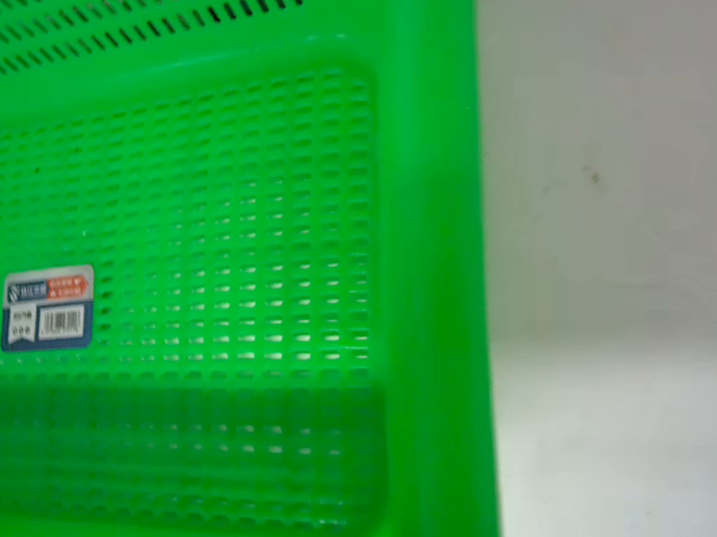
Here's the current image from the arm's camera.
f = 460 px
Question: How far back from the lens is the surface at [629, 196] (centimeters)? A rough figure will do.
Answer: 16 cm

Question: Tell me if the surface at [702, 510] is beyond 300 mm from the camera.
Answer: no

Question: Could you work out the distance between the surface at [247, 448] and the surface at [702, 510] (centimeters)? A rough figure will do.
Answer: 15 cm

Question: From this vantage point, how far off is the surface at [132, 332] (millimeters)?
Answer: 197 mm

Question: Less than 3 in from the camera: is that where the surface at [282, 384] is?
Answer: no

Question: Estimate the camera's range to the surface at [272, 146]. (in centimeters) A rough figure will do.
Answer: 19 cm

